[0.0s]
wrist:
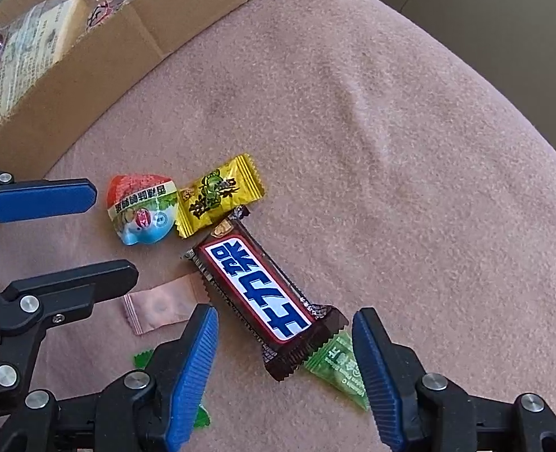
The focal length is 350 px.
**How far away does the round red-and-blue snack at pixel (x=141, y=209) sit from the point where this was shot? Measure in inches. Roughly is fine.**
~7 inches

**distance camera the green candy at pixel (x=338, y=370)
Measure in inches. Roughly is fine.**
~6 inches

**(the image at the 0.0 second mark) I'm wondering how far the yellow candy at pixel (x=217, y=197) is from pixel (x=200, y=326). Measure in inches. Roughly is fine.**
~3 inches

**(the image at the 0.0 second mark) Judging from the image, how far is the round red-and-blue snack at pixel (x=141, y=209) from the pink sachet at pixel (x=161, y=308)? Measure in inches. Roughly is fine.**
~2 inches

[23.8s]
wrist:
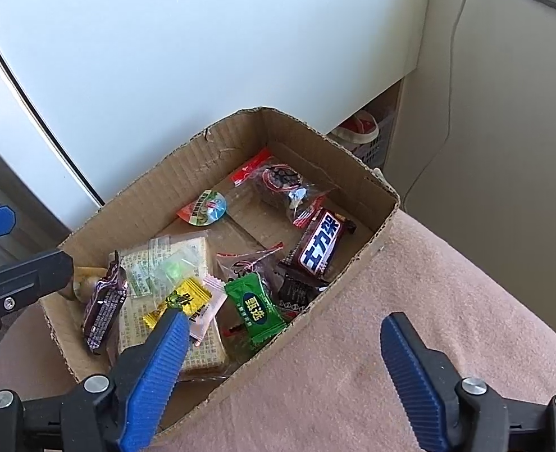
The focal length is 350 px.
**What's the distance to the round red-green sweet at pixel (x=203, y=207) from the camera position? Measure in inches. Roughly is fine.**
~12 inches

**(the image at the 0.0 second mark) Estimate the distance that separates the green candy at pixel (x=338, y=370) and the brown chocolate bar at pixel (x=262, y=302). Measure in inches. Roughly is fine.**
~2 inches

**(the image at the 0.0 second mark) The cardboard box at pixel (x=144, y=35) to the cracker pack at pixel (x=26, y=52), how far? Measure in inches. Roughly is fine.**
~4 inches

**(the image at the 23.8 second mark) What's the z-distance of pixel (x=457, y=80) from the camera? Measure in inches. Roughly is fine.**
~21 inches

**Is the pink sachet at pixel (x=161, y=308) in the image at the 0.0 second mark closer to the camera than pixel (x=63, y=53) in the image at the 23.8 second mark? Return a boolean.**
True

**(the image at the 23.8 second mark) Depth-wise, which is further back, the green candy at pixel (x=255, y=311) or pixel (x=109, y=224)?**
Pixel (x=109, y=224)

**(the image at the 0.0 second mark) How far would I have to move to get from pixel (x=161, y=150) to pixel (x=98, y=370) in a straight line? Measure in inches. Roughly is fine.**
~5 inches

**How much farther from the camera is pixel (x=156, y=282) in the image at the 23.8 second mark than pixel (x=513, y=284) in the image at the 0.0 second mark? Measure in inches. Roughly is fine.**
4 inches

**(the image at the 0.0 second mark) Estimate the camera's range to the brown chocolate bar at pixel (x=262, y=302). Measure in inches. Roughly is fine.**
~6 inches

